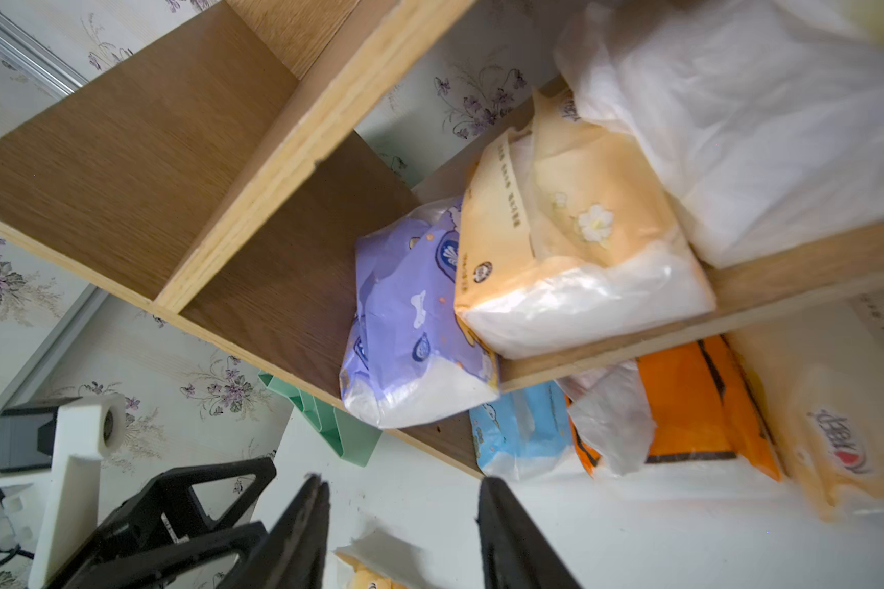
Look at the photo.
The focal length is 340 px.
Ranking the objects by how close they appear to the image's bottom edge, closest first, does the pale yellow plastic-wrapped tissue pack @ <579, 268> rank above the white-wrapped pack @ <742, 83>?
yes
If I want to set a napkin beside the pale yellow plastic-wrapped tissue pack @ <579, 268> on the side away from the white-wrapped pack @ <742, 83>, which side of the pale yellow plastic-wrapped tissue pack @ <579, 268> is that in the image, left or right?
left
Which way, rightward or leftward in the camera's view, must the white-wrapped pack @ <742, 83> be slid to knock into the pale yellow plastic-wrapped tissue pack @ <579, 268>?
leftward
